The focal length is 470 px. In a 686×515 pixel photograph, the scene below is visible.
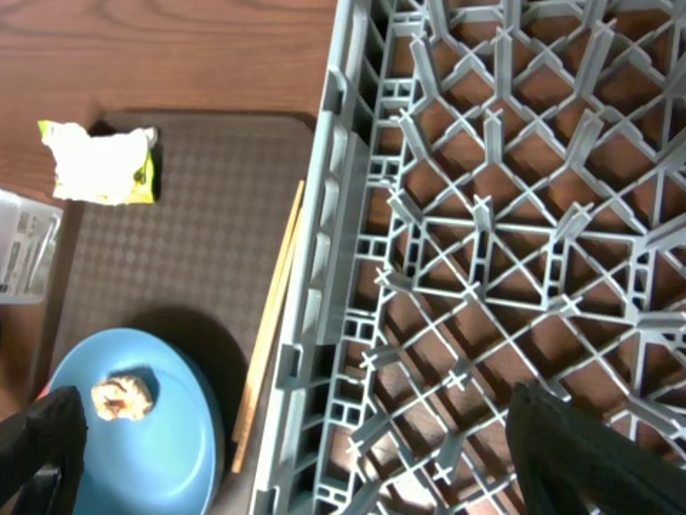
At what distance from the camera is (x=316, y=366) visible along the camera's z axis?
1.175ft

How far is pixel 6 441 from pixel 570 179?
1.200 ft

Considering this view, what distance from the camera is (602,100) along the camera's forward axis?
34.9cm

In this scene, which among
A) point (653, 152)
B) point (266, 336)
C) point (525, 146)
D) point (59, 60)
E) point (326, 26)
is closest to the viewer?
point (653, 152)

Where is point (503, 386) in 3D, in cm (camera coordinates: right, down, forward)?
(11.6, 9.4, 34.9)

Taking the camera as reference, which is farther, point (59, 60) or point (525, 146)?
point (59, 60)

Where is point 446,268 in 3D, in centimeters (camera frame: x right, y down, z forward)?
(7.8, 0.8, 36.4)

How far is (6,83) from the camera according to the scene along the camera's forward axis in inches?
22.90

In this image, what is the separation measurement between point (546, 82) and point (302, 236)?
0.22m

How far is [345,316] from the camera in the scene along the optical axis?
375 mm

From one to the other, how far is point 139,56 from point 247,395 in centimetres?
39.7

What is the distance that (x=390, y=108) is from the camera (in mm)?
399

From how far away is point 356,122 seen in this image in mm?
366

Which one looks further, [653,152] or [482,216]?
[653,152]

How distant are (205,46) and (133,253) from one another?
233 mm

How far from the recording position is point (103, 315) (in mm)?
471

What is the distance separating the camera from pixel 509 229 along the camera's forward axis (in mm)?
350
